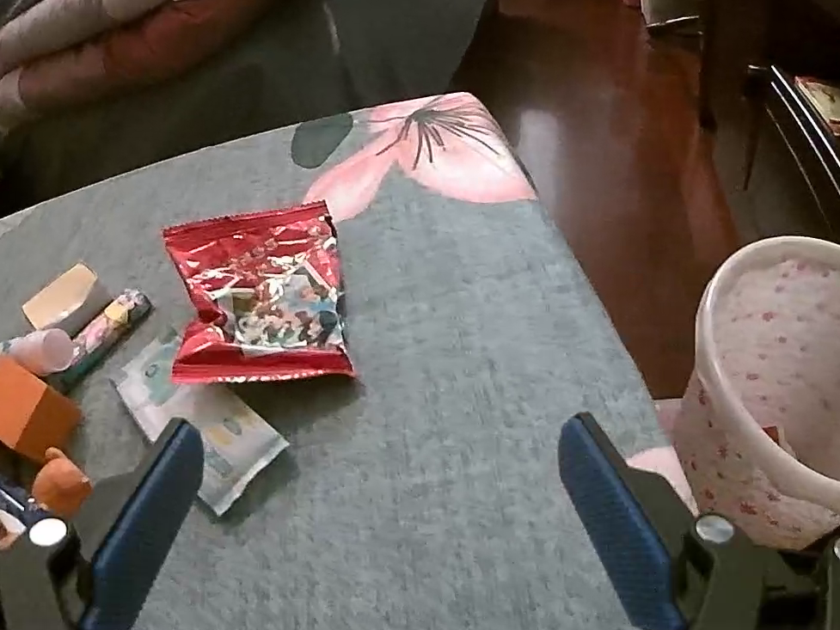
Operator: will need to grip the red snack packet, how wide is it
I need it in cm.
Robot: 7.0 centimeters.
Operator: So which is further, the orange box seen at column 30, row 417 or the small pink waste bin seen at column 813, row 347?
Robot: The small pink waste bin.
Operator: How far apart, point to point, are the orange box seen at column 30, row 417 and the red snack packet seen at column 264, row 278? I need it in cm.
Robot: 13.2 centimeters.
